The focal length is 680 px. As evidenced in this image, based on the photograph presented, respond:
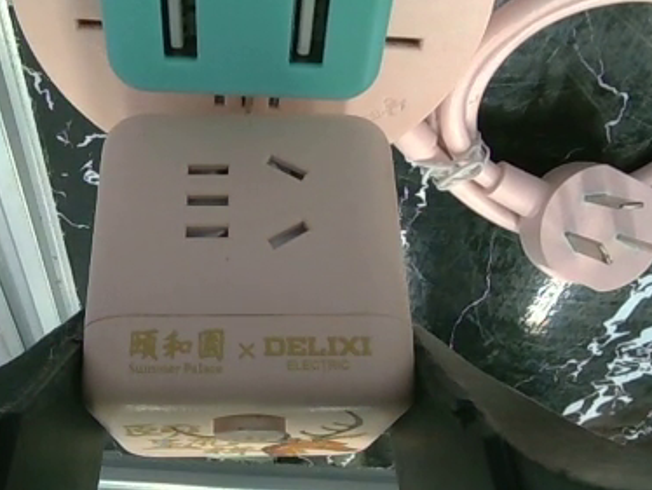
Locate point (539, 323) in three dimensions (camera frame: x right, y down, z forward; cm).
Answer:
(8.6, 3.2, 28.5)

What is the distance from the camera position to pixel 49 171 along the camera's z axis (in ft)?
0.695

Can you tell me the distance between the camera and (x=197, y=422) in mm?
113

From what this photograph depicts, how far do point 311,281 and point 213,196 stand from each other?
0.077 feet

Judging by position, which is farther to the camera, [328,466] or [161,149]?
[328,466]

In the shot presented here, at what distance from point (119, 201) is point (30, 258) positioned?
0.151m

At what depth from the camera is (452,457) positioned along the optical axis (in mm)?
92

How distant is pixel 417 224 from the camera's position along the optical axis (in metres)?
0.236

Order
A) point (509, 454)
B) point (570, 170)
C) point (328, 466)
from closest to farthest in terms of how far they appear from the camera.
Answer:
point (509, 454), point (570, 170), point (328, 466)

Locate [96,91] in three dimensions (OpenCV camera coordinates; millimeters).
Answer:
(-52, -35, 151)

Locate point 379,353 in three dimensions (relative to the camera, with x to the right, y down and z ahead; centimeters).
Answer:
(0.8, 1.7, 11.1)

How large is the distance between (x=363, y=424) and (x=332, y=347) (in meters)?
0.017

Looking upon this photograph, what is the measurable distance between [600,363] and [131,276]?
10.04 inches

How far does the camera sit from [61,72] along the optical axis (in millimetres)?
146

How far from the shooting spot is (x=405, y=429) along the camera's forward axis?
118mm

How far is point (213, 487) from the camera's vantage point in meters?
0.411

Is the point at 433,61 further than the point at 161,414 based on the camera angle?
Yes

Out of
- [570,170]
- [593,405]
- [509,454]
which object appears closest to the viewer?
[509,454]

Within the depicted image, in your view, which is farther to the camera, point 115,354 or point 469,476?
point 115,354

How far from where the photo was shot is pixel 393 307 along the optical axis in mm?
114

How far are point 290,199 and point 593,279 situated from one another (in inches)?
4.61

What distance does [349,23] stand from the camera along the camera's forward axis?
0.095 m

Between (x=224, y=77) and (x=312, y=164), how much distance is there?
0.029m
